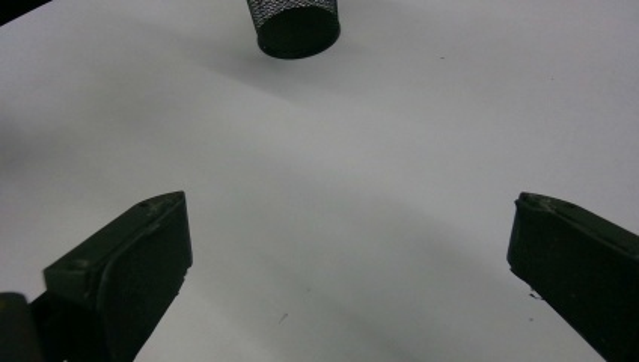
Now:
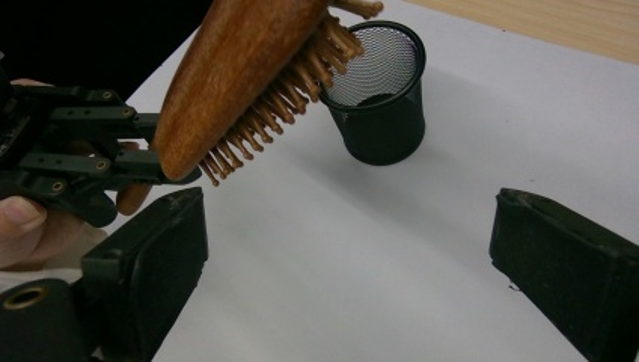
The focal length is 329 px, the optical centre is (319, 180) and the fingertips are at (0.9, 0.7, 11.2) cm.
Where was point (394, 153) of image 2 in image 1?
[307, 46]
